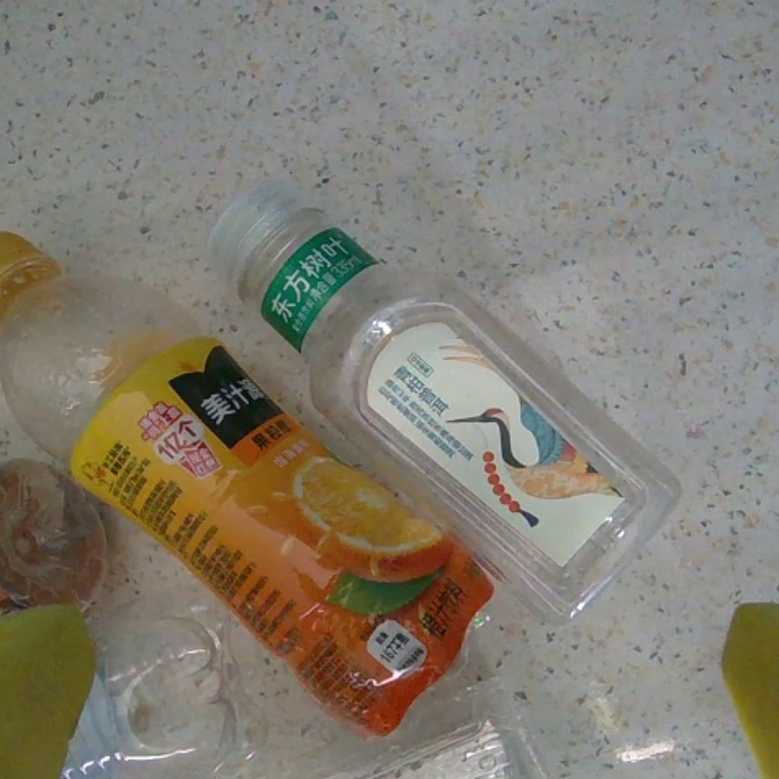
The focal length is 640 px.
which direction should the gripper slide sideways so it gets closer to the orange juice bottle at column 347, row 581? left
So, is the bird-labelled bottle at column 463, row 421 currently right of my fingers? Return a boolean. True
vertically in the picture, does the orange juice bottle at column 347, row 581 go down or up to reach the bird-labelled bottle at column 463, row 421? up
